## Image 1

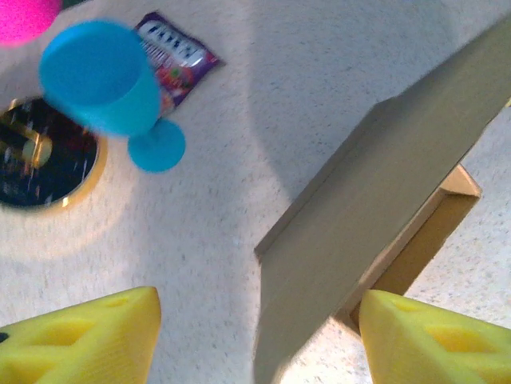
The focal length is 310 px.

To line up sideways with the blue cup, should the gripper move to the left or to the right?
Left

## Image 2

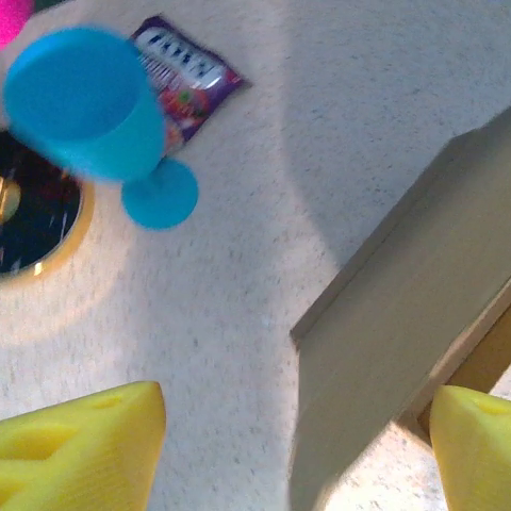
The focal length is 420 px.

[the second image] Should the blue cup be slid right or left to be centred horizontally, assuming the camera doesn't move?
Right

